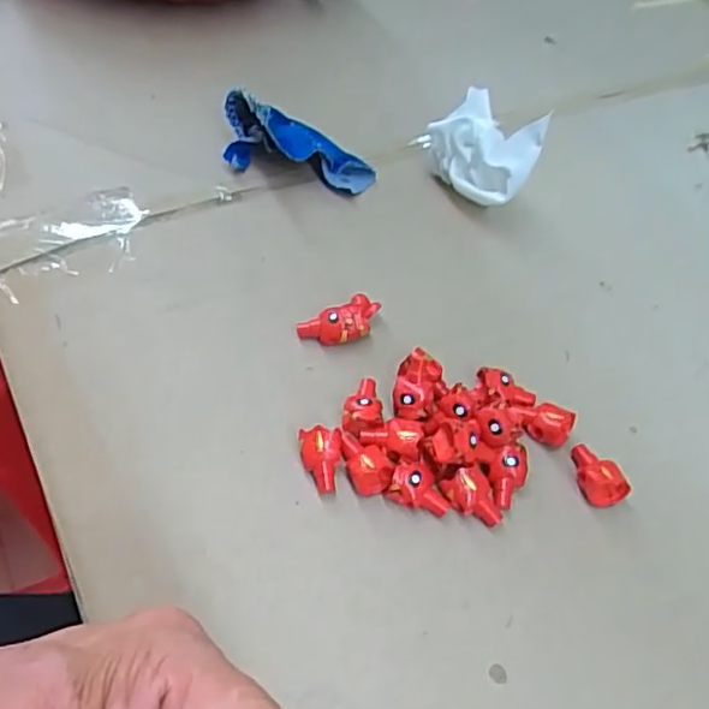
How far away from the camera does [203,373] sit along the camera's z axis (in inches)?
12.17

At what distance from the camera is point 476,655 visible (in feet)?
0.816

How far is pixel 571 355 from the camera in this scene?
33.3cm

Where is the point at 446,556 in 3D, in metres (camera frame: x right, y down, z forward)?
(0.035, 0.077, 0.269)

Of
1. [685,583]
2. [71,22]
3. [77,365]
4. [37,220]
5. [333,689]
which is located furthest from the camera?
[71,22]

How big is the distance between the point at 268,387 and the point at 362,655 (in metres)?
0.116

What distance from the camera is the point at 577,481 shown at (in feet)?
0.947

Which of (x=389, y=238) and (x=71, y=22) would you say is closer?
(x=389, y=238)

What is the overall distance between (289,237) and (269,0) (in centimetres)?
25.2

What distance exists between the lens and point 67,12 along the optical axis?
0.493 meters

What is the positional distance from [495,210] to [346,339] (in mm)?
123

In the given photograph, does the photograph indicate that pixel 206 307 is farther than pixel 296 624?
Yes

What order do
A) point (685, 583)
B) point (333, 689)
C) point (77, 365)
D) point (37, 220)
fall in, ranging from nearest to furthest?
1. point (333, 689)
2. point (685, 583)
3. point (77, 365)
4. point (37, 220)

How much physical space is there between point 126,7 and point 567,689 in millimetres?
487

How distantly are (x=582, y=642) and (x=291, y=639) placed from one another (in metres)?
0.104

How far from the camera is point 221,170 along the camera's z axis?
1.241ft

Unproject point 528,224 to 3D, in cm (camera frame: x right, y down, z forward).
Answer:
(9.2, -6.9, 37.5)

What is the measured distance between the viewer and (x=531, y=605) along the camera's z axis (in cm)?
26.1

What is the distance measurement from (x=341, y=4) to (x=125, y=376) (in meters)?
0.363

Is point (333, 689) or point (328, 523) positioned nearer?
point (333, 689)

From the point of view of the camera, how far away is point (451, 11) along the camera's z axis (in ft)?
1.816

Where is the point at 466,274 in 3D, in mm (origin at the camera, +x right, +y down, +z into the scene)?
(56, -40, 352)

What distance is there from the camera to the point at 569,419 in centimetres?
29.8
